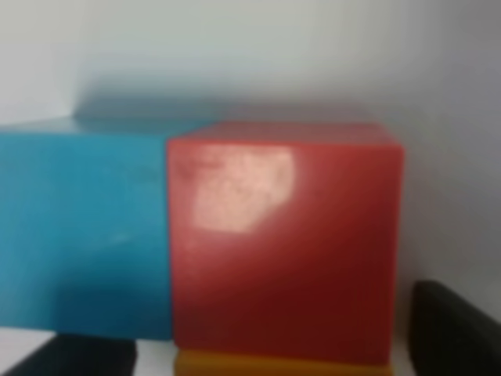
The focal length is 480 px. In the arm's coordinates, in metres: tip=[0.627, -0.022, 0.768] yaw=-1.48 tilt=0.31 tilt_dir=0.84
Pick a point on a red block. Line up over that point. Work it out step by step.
Red block: pixel (284, 209)
Going straight down, the gripper lands at: (262, 307)
Offset right in the image ≈ 0.008 m
Offset up in the image ≈ 0.031 m
Image right, in the arm's axes = (cos(yaw), sin(yaw)) = (cos(-1.48), sin(-1.48)) = (0.091, -0.996)
Image up, in the arm's axes = (-sin(yaw), cos(yaw)) = (0.996, 0.091)
Move = offset right × image right + offset up × image up = 0.008 × (0.091, -0.996) + 0.031 × (0.996, 0.091) = (0.032, -0.005) m
New position = tip + move = (0.627, -0.022) + (0.032, -0.005) = (0.659, -0.027) m
Distance to move = √(0.032² + (-0.005)²) = 0.032 m
Lined up before moving (within 0.02 m)? 0.032 ≥ 0.02, so no
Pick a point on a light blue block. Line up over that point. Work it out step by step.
Light blue block: pixel (84, 258)
Going straight down, the gripper lands at: (262, 307)
Offset right in the image ≈ -0.031 m
Offset up in the image ≈ 0.020 m
Image right, in the arm's axes = (cos(yaw), sin(yaw)) = (cos(-1.48), sin(-1.48)) = (0.091, -0.996)
Image up, in the arm's axes = (-sin(yaw), cos(yaw)) = (0.996, 0.091)
Move = offset right × image right + offset up × image up = -0.031 × (0.091, -0.996) + 0.020 × (0.996, 0.091) = (0.017, 0.033) m
New position = tip + move = (0.627, -0.022) + (0.017, 0.033) = (0.644, 0.011) m
Distance to move = √(0.017² + 0.033²) = 0.037 m
Lined up before moving (within 0.02 m)? 0.037 ≥ 0.02, so no
